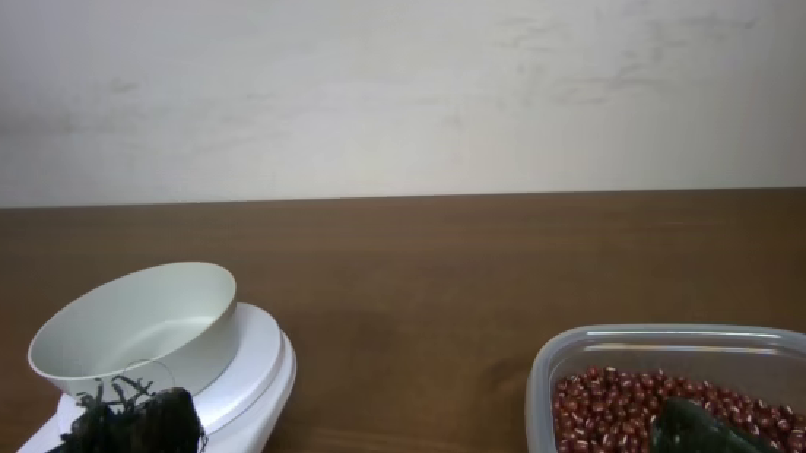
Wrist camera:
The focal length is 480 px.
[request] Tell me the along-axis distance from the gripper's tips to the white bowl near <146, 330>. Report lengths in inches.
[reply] 8.7 in
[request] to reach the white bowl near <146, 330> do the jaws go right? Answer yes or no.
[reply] No
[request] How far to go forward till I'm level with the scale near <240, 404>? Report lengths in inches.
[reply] 6.1 in
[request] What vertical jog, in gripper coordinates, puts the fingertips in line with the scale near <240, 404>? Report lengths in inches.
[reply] 5.6 in down
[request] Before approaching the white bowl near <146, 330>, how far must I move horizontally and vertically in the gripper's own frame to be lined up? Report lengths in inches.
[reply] 8.4 in to the left, 5.3 in down
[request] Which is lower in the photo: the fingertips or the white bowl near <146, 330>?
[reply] The fingertips
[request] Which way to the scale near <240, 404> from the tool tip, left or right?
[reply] Left
